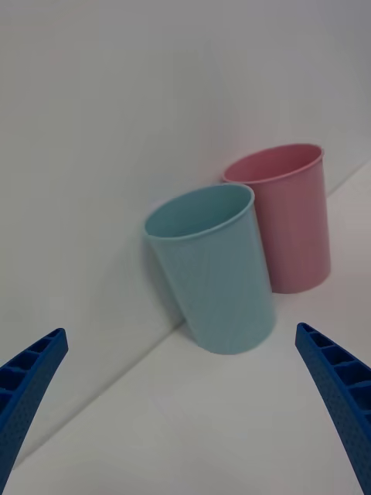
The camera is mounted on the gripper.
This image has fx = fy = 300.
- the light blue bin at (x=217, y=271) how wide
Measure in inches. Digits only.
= 5.8
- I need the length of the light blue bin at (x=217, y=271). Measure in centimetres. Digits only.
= 26.7
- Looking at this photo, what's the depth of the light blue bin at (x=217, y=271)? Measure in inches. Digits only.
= 15.6
